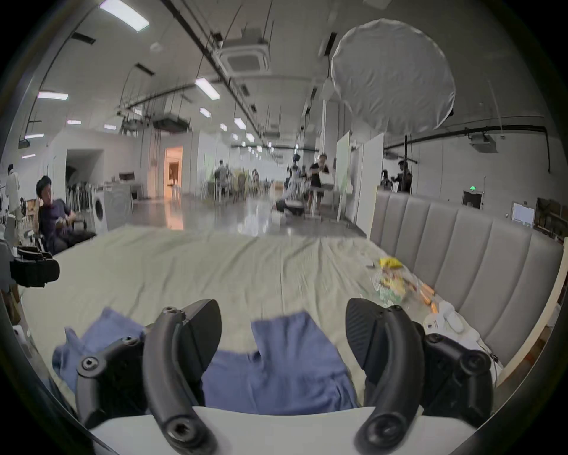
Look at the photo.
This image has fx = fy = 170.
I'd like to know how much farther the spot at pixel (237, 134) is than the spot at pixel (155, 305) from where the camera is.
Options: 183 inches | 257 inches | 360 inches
257 inches
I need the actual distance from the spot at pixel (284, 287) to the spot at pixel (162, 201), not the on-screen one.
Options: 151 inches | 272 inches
272 inches
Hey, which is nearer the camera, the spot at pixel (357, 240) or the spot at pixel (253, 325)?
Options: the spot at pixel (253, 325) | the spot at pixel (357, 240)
the spot at pixel (253, 325)
